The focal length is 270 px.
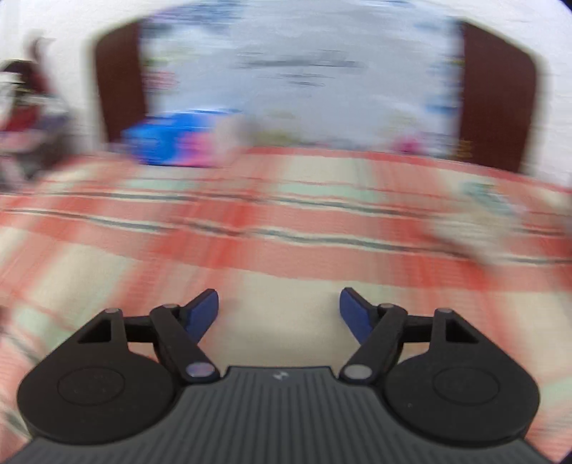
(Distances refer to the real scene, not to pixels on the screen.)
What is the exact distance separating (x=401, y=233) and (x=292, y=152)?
7.86 inches

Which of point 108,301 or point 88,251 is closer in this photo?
point 108,301

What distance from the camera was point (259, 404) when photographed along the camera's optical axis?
0.050 meters

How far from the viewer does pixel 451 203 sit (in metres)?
0.248

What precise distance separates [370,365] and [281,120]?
1.235 ft

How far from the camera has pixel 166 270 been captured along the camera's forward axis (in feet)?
0.604

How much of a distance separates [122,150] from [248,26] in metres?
0.302

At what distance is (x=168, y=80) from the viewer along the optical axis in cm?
35.5

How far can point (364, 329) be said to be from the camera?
10.0 centimetres

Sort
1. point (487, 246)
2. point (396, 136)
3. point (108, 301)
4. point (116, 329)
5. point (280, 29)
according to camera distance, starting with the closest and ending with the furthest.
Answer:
point (116, 329) < point (108, 301) < point (487, 246) < point (280, 29) < point (396, 136)

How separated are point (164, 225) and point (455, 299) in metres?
0.245

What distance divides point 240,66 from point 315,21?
0.129 m

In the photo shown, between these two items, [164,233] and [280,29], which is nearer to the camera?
[164,233]

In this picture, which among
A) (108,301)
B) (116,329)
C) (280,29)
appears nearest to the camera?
(116,329)

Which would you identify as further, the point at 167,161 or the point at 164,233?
the point at 167,161

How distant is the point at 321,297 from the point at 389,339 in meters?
0.093

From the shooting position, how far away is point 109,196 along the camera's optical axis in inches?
10.91

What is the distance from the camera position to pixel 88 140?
45.5cm

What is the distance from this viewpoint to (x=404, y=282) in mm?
169

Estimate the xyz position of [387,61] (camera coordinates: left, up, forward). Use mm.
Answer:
(-153, 241, 299)

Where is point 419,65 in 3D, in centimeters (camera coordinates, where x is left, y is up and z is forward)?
(-20.3, 23.9, 29.1)

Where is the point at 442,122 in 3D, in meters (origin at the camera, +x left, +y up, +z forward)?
(-0.254, 0.169, 0.332)

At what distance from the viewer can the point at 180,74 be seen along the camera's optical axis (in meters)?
0.349
